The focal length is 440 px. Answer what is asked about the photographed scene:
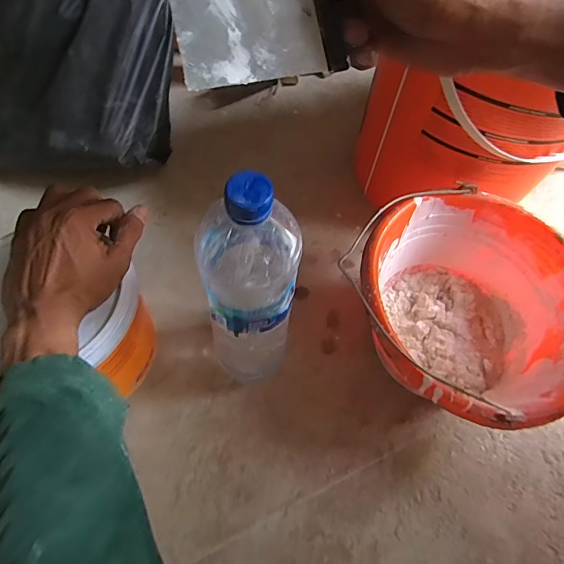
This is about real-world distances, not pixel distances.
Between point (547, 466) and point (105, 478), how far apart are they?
0.488 m

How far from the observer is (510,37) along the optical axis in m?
0.236

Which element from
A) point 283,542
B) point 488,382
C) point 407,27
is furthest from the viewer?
point 488,382

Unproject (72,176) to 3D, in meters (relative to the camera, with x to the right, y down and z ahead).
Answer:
(-0.299, -0.155, 0.610)

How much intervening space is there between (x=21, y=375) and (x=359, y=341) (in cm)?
38.6

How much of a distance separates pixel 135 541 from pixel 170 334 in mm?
307

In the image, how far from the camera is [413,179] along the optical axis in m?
0.626

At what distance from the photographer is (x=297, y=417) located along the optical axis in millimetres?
537

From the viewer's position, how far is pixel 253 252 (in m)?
0.298

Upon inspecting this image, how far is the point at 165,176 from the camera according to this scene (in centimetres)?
65.9

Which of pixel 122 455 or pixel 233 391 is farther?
pixel 233 391

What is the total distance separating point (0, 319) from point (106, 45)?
339 millimetres

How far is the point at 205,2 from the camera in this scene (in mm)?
249

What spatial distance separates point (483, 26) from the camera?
0.760ft

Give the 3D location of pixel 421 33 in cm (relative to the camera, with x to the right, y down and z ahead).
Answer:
(8.5, -15.1, 24.3)

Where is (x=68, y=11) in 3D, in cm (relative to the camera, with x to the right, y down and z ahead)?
(-25.4, -32.3, 47.7)

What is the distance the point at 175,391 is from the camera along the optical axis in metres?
0.534

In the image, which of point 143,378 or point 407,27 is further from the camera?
point 143,378

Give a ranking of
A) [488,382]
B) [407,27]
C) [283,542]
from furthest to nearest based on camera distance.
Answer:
[488,382] → [283,542] → [407,27]

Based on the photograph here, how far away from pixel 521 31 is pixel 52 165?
578 millimetres

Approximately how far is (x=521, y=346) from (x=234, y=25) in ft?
1.557

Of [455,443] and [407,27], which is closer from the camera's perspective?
[407,27]

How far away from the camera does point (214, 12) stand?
0.250 meters
